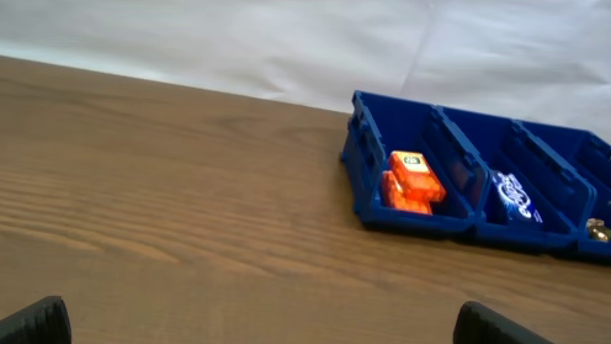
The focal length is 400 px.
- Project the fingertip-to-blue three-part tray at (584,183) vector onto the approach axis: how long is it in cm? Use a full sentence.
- Counting only the direction the gripper points, the blue three-part tray is ahead of the jaw tips by 26.8 centimetres.
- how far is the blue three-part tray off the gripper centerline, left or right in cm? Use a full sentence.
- With respect to the gripper tips, the lateral displacement of the blue three-part tray is 28.4 centimetres to the right.
